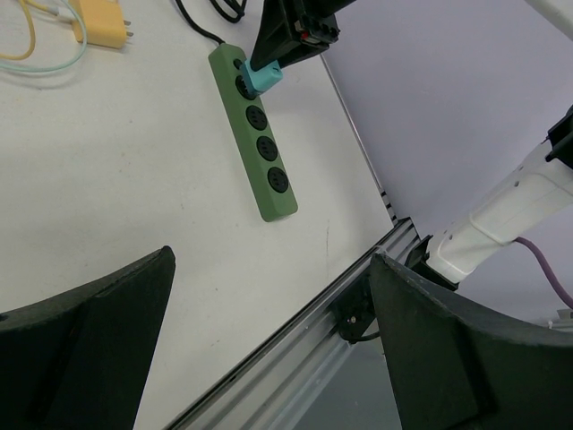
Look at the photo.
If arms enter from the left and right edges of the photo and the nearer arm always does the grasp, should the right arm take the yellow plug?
no
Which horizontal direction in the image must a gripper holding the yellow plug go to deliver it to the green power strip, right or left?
right
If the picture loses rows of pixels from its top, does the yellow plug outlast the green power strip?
no
